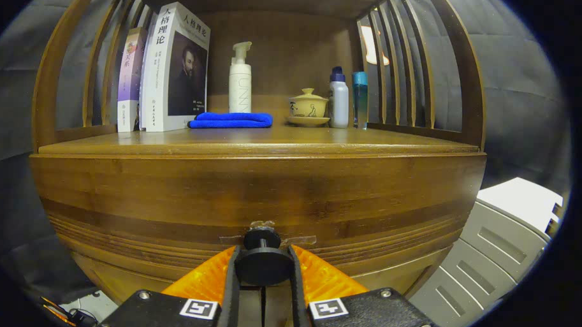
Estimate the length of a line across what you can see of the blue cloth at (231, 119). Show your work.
Real size ≈ 13.6 cm
Edges: (191, 120), (272, 119)
Size in pixels = √((272 − 191)² + (120 − 119)²) = 81 px
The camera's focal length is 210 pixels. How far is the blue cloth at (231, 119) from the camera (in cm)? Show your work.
Distance = focal length × real size / size in pixels = 210 × 13.6 / 81 = 35.3 cm
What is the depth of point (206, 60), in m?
0.390
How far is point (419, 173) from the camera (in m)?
0.143
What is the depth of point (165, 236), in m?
0.145
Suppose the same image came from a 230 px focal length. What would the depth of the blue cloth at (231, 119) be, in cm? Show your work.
Distance = focal length × real size / size in pixels = 230 × 13.6 / 81 = 38.6 cm
